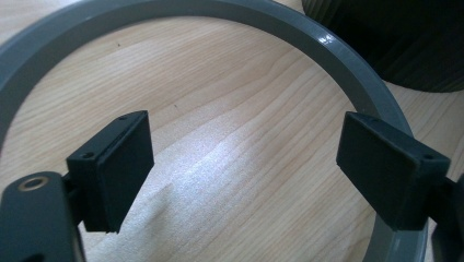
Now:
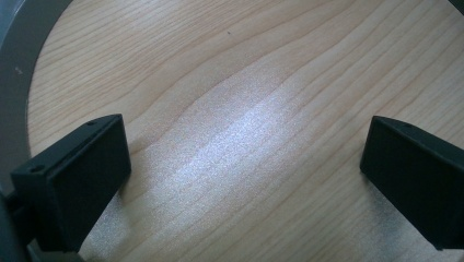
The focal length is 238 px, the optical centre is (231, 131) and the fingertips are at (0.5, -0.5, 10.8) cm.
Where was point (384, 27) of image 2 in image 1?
[292, 102]
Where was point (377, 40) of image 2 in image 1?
[287, 112]
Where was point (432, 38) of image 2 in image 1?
[325, 111]
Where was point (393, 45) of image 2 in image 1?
[298, 115]
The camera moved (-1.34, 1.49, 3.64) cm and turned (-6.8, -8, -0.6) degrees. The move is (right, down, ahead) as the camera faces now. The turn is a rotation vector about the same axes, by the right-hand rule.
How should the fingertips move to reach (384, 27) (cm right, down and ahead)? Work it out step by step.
In image 1: (292, 102)
Lens distortion: small
Corrected for the turn = (292, 102) rotated by (6.8, 8, 0.6) degrees = (331, 71)
Shift in x = 331 − 384 = -53 px
Pixels from centre = 331 − 231 = 100 px
Depth = (focal length × move right − pixels from centre × move ahead) ÷ shift = (238 × (-1.34) − 100 × 3.64) ÷ (-53) = (-318.92 − 364) ÷ (-53) = -682.92 ÷ (-53) = 12.9 cm
Right of the camera = (x − centre x) × depth ÷ focal length = (384 − 231) × 12.9 ÷ 238 = 8.3 cm
Down from the camera = (y − centre y) × depth ÷ focal length = (27 − 131) × 12.9 ÷ 238 = -5.6 cm
Offset = (right, down, depth) − fingertips = (8.3, -5.6, 12.9) − (0.5, -0.5, 10.8) = (7.8, -5.1, 2.1) cm
Between the fingers? no
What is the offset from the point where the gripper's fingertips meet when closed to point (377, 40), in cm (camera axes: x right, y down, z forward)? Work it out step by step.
In image 1: (287, 112)
Lens distortion: small
Corrected for the turn = (287, 112) rotated by (6.8, 8, 0.6) degrees = (325, 82)
Shift in x = 325 − 377 = -52 px
Pixels from centre = 325 − 231 = 94 px
Depth = (focal length × move right − pixels from centre × move ahead) ÷ shift = (238 × (-1.34) − 94 × 3.64) ÷ (-52) = (-318.92 − 342.16) ÷ (-52) = -661.08 ÷ (-52) = 12.7 cm
Right of the camera = (x − centre x) × depth ÷ focal length = (377 − 231) × 12.7 ÷ 238 = 7.8 cm
Down from the camera = (y − centre y) × depth ÷ focal length = (40 − 131) × 12.7 ÷ 238 = -4.9 cm
Offset = (right, down, depth) − fingertips = (7.8, -4.9, 12.7) − (0.5, -0.5, 10.8) = (7.3, -4.4, 1.9) cm
Between the fingers? no
